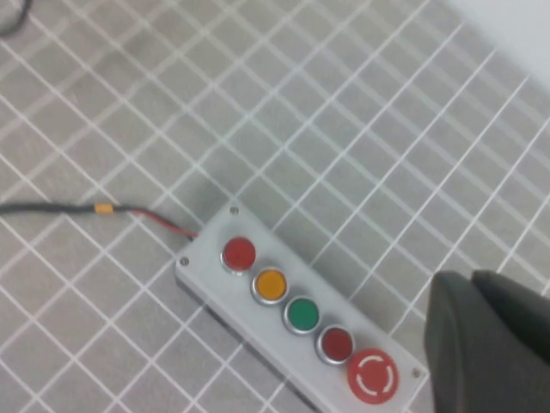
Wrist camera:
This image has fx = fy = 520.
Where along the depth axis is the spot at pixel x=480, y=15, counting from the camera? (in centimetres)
approximately 62.6 cm
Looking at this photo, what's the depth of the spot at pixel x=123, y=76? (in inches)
approximately 20.8 in
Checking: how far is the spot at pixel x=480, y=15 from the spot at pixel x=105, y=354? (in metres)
approximately 0.560 m
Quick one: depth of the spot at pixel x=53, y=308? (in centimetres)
approximately 44.5 cm
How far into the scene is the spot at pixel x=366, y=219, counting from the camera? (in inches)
approximately 20.4 in
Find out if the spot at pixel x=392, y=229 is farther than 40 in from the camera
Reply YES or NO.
NO
